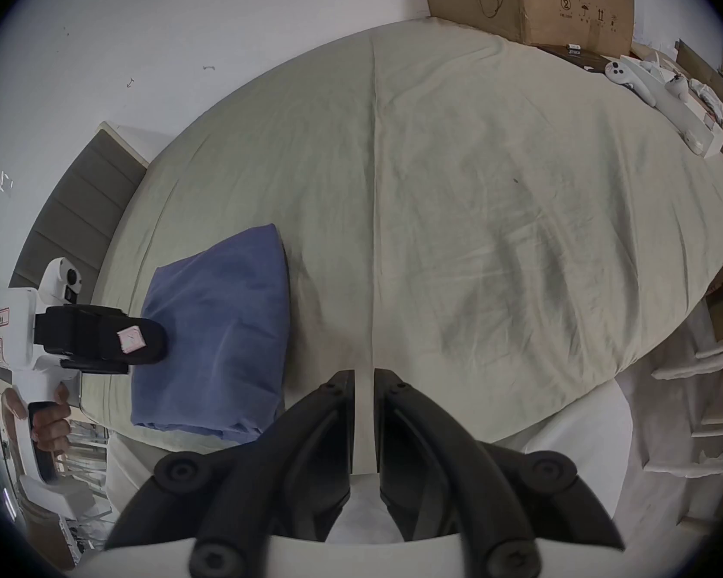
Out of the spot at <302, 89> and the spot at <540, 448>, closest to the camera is the spot at <540, 448>.
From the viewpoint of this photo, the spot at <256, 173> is 31.2 cm away.
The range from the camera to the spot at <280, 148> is 31.8 cm.
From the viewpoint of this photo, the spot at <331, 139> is 28.4 cm away.
